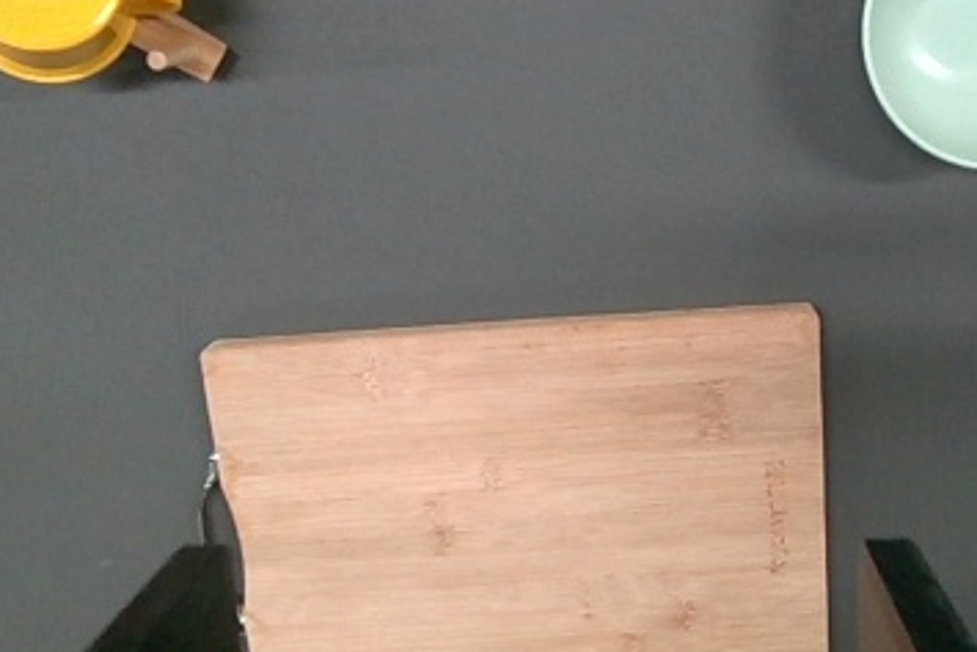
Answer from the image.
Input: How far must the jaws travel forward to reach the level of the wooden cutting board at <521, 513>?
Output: roughly 41.1 cm
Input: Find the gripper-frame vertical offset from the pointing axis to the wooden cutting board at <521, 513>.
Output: 14.3 cm down
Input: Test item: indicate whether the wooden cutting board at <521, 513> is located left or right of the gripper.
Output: left
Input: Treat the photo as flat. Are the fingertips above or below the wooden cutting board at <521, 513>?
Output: below
